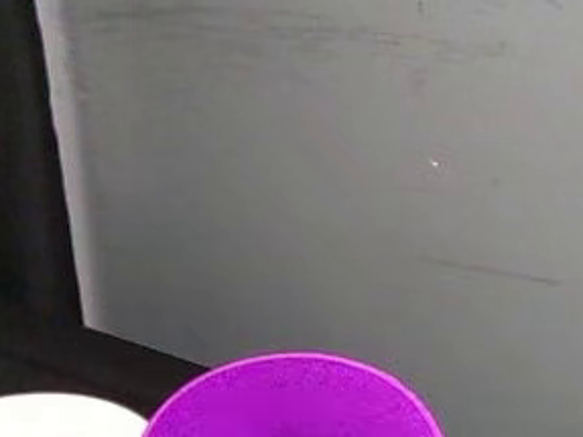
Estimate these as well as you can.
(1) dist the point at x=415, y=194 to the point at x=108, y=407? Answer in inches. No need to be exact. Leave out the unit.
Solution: 17
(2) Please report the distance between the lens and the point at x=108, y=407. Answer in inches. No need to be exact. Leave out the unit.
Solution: 13
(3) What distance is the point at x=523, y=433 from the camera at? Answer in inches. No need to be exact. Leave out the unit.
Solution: 29
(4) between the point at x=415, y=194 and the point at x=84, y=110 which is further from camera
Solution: point at x=84, y=110
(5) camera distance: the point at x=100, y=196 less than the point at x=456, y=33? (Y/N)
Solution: N.
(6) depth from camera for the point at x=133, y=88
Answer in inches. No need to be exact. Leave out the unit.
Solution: 33
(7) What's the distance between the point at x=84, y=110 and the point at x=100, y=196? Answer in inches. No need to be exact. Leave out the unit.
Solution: 4
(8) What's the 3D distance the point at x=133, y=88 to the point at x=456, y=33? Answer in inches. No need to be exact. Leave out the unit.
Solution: 14
